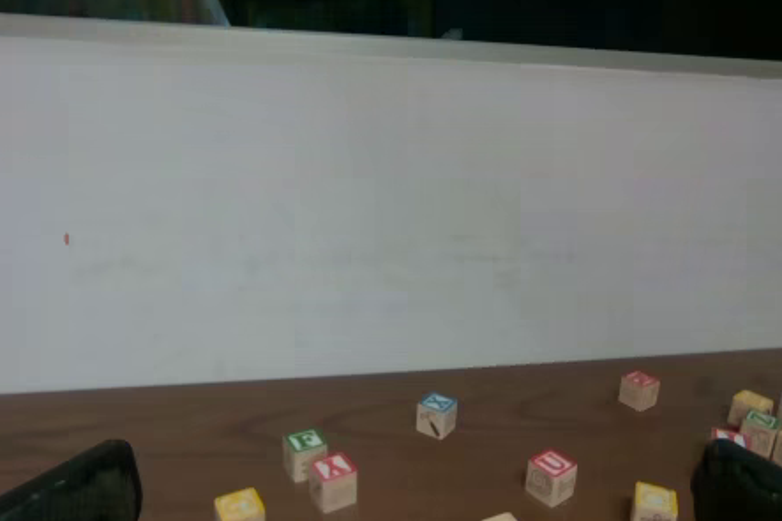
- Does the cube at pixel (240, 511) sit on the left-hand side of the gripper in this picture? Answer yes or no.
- Yes
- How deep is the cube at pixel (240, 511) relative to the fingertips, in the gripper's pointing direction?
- 8.7 inches
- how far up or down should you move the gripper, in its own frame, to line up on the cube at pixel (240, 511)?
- Down by 10.4 inches
